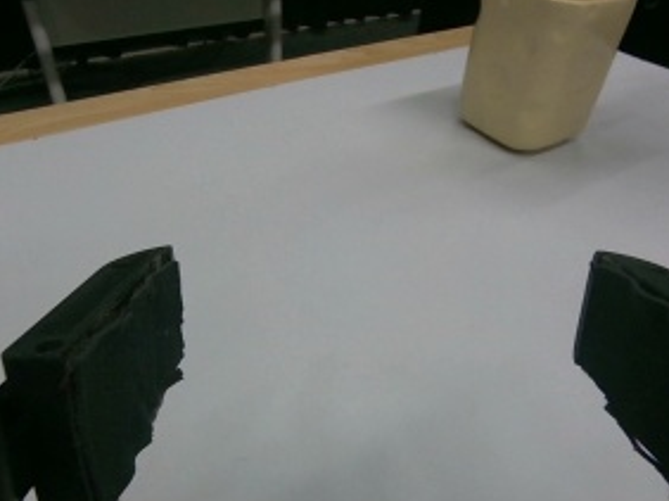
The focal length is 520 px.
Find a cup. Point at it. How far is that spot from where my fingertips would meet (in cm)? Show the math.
Where the fingertips would meet: pixel (376, 295), depth ≈ 11.4 cm
Cup: pixel (553, 17), depth ≈ 32.6 cm
Ahead = object depth − fingertip depth = 32.6 − 11.4 = 21.2 cm
Right of the fingertips ≈ 13.2 cm
Down from the fingertips ≈ -16.3 cm
Total distance = √(ahead² + right² + down²) = √(21.2² + 13.2² + (-16.3)²) = 29.8 cm
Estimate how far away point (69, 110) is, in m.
0.454
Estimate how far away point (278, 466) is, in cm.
19.8
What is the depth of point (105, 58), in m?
1.969
